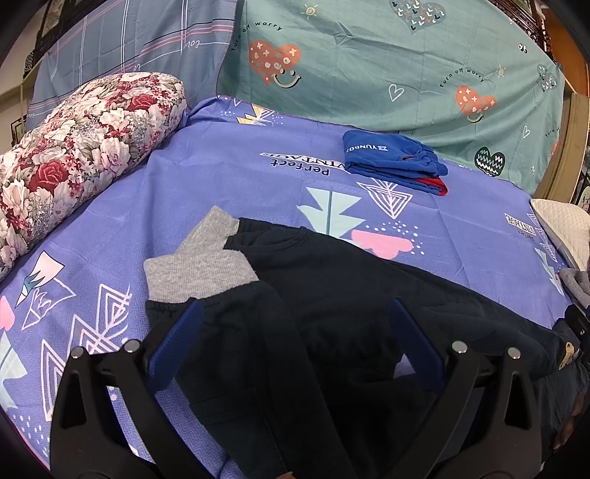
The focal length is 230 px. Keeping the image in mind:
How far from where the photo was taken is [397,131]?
53.6cm

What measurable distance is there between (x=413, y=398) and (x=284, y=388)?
0.301ft

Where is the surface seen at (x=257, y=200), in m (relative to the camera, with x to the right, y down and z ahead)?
(-0.053, -0.050, 0.321)

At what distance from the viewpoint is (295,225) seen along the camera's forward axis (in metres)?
0.29

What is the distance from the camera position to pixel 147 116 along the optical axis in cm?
37.4

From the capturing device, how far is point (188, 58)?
45.9 centimetres

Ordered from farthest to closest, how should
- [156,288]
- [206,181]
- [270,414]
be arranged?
[206,181]
[156,288]
[270,414]

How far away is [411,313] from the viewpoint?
94 mm

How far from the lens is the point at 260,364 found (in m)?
0.13

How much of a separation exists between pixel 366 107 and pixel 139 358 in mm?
657

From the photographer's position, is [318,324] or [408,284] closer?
[318,324]

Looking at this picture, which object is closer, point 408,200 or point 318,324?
point 318,324

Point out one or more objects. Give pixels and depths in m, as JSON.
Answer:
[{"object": "dark navy fabric pants", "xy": [332, 295], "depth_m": 0.200}]

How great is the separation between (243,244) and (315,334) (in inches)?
4.32

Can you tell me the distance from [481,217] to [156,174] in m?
0.65

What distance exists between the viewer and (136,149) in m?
0.38

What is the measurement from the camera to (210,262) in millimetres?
158

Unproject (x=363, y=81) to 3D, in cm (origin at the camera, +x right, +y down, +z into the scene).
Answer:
(17.9, -40.0, 47.7)
